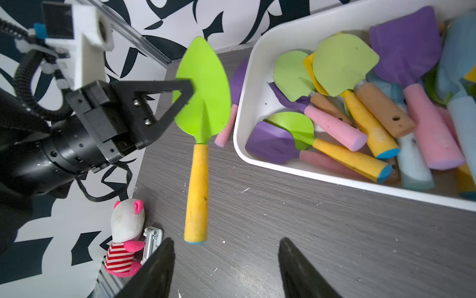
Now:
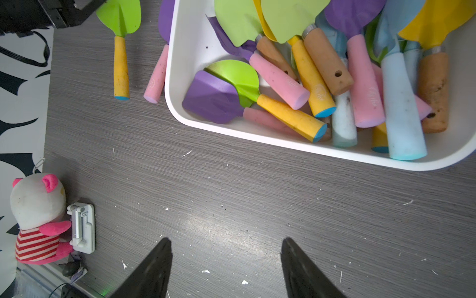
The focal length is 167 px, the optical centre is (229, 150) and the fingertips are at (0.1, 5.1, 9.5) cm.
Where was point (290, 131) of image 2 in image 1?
[350, 172]
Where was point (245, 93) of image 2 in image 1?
[301, 138]
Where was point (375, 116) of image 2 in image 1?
[450, 157]
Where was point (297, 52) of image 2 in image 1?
[350, 102]
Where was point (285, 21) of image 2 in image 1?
[336, 80]
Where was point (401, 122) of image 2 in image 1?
out of view
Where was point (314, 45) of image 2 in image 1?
[367, 95]
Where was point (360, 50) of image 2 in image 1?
[419, 96]
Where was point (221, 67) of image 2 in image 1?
[278, 118]
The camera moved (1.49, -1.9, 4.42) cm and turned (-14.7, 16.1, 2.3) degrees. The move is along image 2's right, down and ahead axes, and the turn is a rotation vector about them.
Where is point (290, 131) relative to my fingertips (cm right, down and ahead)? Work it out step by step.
Match in image 1: (350, 172)
Lens distortion: small
Corrected for the turn = (350, 172) rotated by (14.7, -16.1, -2.3) degrees = (289, 125)
Shift in y = 125 − 131 = -6 px, too small to triangulate
Estimated depth ≈ 23.5 cm
Right of the camera ≈ 8.7 cm
Down from the camera ≈ -2.5 cm
Offset = (right, down, depth) − fingertips = (8.7, -2.5, 23.5) − (0.1, 5.1, 9.5) = (8.6, -7.6, 14.0) cm
Between the fingers? no
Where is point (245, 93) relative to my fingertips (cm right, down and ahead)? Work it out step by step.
Match in image 1: (301, 138)
Lens distortion: small
Corrected for the turn = (301, 138) rotated by (14.7, -16.1, -2.3) degrees = (251, 94)
Shift in x = 251 − 245 = 6 px, too small to triangulate
Estimated depth ≈ 26.6 cm
Right of the camera ≈ 2.6 cm
Down from the camera ≈ -8.5 cm
Offset = (right, down, depth) − fingertips = (2.6, -8.5, 26.6) − (0.1, 5.1, 9.5) = (2.5, -13.6, 17.1) cm
Between the fingers? no
